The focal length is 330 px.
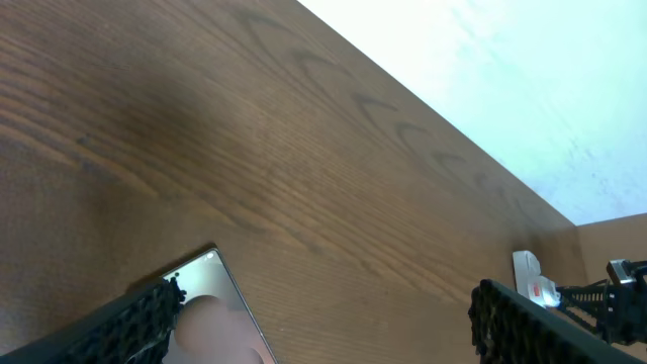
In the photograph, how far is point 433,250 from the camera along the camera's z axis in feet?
1.648

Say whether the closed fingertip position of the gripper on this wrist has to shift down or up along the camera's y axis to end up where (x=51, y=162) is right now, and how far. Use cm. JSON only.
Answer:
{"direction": "up", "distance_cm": 4.9}

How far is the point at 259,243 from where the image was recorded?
328mm

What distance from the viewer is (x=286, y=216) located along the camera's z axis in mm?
357

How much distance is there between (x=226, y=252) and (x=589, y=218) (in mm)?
1061

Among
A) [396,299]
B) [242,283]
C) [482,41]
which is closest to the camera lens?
[242,283]

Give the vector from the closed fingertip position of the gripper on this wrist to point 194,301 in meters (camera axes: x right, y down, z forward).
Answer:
(-0.106, 0.063, 0.170)

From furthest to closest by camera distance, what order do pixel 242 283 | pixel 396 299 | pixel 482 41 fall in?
pixel 482 41 > pixel 396 299 > pixel 242 283

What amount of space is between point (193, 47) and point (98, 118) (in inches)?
5.08

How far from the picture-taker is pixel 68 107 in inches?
10.22

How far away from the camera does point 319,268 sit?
0.363 meters

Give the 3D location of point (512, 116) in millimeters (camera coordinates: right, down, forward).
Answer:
(358, -126, 628)

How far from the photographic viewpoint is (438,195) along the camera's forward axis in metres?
0.556

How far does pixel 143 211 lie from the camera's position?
10.64 inches

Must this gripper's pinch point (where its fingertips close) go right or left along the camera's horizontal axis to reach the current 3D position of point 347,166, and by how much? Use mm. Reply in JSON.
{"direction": "right", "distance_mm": 29}

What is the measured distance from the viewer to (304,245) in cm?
36.0

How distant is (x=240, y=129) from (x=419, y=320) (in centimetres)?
33.4

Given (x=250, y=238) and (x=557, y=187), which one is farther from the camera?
(x=557, y=187)

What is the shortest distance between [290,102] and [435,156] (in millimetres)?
305

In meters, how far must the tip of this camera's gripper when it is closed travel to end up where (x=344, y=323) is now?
0.293

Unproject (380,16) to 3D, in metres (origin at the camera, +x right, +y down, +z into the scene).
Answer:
(0.081, -0.247, 0.487)

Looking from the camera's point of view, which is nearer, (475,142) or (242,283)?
(242,283)

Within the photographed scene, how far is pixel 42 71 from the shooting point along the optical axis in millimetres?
256

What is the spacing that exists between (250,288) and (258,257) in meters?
0.030

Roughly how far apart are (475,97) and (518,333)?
598mm

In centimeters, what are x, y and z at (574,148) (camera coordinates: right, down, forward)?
(52.2, -7.2, 68.3)
